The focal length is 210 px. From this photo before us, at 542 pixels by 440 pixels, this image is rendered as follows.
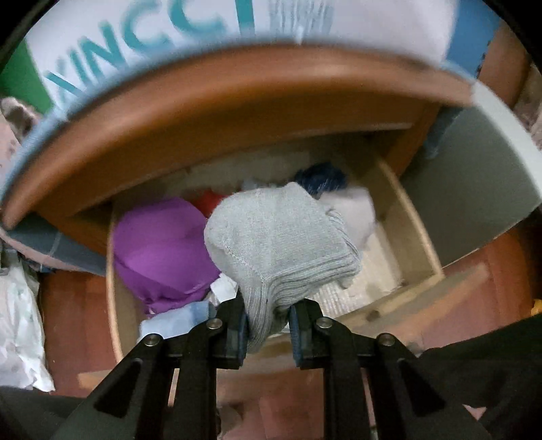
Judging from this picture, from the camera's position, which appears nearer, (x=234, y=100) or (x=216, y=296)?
(x=234, y=100)

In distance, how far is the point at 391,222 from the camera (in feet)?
0.807

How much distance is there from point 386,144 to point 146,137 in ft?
0.851

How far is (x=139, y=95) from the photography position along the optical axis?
73 millimetres

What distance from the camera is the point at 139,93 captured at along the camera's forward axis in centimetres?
7.3

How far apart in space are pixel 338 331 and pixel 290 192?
0.069m

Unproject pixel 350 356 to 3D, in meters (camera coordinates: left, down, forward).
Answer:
(-0.028, 0.045, 0.060)

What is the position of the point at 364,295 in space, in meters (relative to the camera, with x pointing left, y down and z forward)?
(-0.121, 0.084, 0.239)

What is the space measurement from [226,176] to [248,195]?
0.216m

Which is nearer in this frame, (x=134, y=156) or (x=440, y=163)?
(x=134, y=156)

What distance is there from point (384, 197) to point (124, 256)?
331 mm

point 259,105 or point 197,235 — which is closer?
point 259,105

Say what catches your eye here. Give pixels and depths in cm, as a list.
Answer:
- open wooden drawer (403,217): 21.8 cm
- orange-brown wooden cabinet (210,115): 9.2 cm
- purple garment (163,244): 20.6 cm

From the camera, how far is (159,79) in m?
0.073

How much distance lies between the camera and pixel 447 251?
274mm

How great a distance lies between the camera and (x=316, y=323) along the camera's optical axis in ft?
0.268

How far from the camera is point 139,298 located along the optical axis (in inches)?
8.35

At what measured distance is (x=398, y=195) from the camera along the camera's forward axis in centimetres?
21.9
